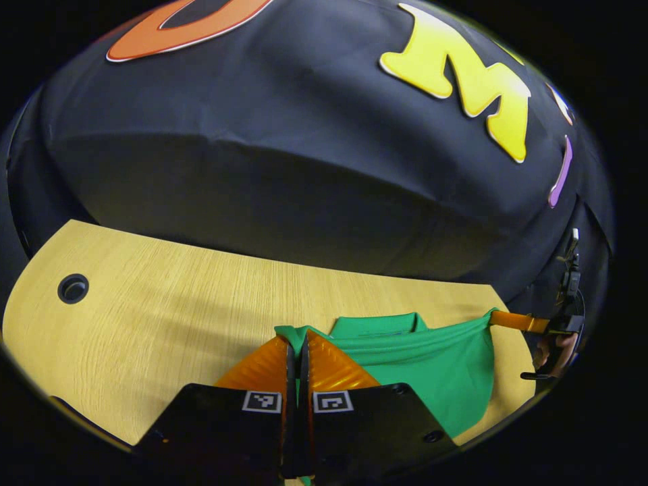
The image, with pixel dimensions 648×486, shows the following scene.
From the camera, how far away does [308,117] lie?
197 mm

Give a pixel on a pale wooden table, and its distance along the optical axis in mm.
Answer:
[162,317], 175 mm

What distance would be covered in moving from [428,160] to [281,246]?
0.25 metres

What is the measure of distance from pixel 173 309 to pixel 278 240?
0.18 m

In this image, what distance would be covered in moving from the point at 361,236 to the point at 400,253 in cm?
9.3

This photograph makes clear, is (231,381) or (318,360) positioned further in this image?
(318,360)

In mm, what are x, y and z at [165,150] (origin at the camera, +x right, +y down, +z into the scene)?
(-180, -125, 177)

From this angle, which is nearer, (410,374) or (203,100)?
(203,100)

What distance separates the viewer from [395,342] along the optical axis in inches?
8.80

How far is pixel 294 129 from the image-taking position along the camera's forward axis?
8.01 inches

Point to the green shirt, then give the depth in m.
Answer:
(433, 365), 0.225 m

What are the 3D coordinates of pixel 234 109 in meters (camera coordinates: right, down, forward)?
(-0.090, -0.163, 0.174)

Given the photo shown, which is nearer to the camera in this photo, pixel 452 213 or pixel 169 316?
pixel 169 316

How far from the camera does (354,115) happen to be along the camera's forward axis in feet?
0.66

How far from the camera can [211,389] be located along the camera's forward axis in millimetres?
57

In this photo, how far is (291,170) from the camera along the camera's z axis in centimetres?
23.2

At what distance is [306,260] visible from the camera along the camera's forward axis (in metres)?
0.34

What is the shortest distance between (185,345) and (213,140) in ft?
0.82

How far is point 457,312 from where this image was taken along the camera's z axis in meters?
0.37
